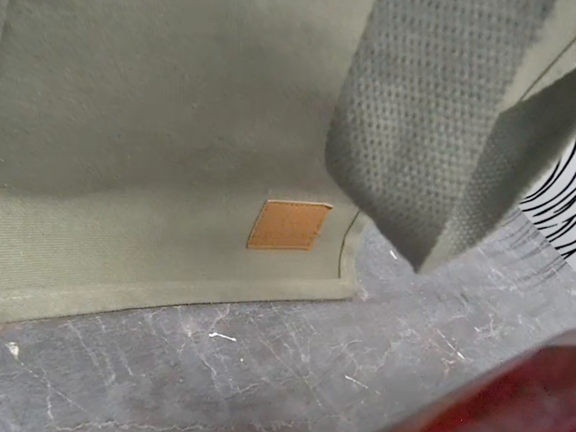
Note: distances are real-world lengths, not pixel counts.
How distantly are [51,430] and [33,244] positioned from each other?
2.94 inches

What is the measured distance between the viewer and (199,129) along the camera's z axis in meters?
0.18

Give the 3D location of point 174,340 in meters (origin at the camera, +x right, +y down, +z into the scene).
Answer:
(-0.054, 0.055, 0.220)

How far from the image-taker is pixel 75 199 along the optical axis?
198 mm

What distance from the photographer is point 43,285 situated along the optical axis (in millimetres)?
193

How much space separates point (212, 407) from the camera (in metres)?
0.20

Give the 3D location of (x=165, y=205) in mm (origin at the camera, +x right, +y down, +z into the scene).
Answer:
(-59, -4, 227)

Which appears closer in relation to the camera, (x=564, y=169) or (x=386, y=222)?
(x=386, y=222)

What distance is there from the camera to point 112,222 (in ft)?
0.70

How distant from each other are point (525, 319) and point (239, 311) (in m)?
0.31

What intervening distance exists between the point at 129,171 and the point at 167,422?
97 millimetres

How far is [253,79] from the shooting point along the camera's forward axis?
0.17 m

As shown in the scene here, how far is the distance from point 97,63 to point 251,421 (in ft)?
0.50

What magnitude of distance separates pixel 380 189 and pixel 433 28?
0.122 ft

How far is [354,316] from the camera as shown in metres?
0.32

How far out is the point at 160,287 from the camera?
233mm

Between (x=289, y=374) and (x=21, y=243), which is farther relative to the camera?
(x=289, y=374)

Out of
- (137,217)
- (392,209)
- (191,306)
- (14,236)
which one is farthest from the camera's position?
(191,306)

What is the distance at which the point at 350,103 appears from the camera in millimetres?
131

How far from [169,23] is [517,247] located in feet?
1.72

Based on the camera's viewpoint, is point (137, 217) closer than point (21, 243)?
No

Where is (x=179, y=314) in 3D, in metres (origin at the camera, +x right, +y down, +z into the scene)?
(-0.054, 0.046, 0.233)

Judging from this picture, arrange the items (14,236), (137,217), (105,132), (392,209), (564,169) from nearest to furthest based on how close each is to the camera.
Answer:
(392,209), (105,132), (14,236), (137,217), (564,169)
